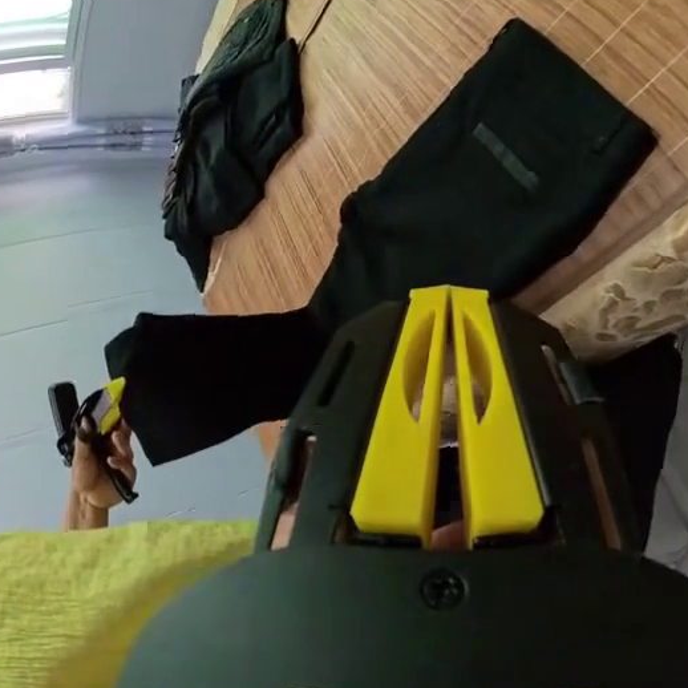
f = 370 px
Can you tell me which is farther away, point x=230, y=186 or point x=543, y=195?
As for point x=230, y=186 and point x=543, y=195, the farther away is point x=230, y=186.
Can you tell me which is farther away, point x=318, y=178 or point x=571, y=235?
As for point x=318, y=178 and point x=571, y=235, the farther away is point x=318, y=178.
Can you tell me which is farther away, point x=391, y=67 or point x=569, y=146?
As for point x=391, y=67 and point x=569, y=146, the farther away is point x=391, y=67.
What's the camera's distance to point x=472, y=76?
From the look of it, point x=472, y=76 is 35.4 centimetres from the camera.
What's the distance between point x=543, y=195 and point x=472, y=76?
In the real scene, point x=543, y=195 and point x=472, y=76 are separated by 18.3 centimetres, point to point.
